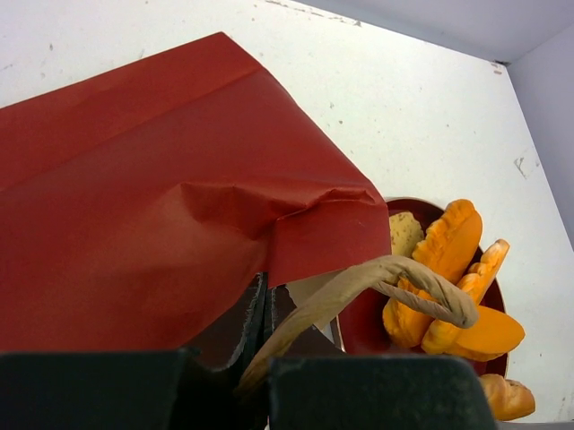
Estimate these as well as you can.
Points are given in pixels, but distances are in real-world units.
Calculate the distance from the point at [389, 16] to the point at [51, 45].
0.546 meters.
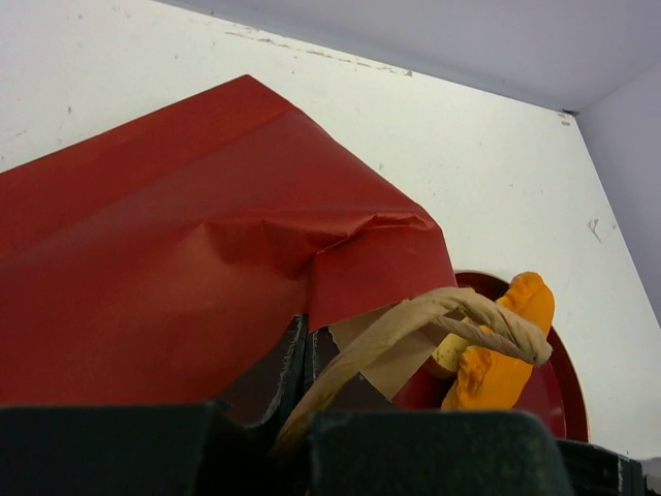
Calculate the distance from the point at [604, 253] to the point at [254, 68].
0.657 meters.
